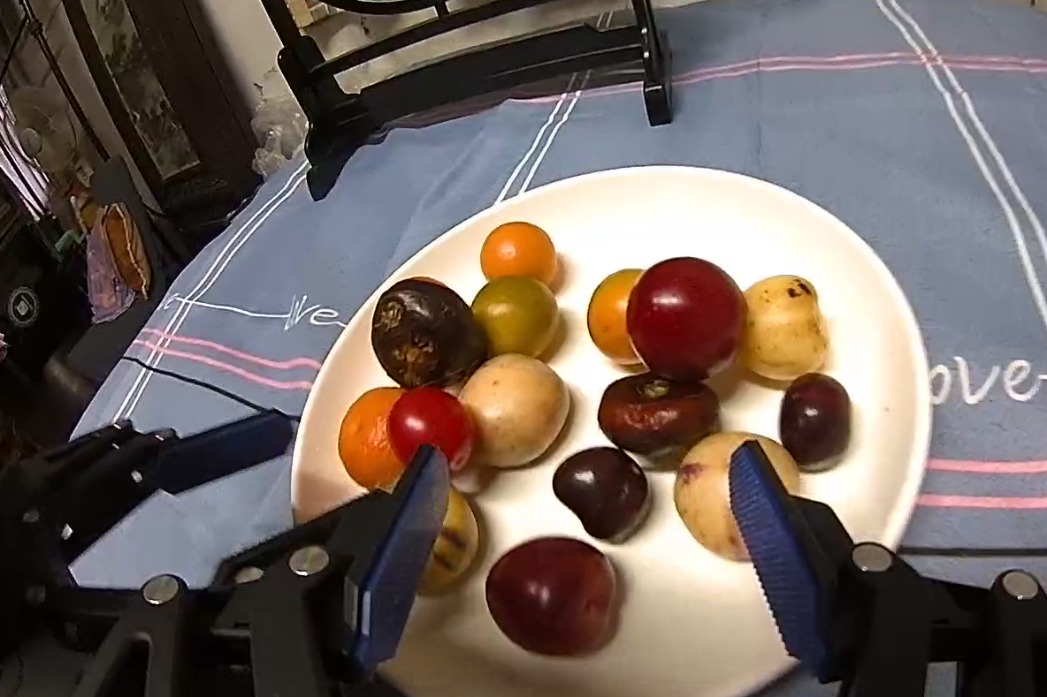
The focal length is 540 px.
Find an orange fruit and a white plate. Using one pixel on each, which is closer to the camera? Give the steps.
Orange fruit: at (517, 250), depth ≈ 25.2 cm
White plate: at (694, 644), depth ≈ 14.1 cm
Comparison: 14.1 < 25.2
Answer: white plate
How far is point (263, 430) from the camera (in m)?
0.161
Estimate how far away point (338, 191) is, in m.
0.462
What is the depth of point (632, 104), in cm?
41.5
